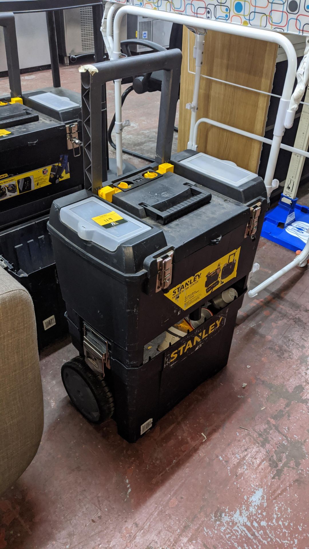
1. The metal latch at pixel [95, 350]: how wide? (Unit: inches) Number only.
2.1
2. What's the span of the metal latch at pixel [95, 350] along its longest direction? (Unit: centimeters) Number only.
12.2
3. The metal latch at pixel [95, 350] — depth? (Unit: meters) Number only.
1.303
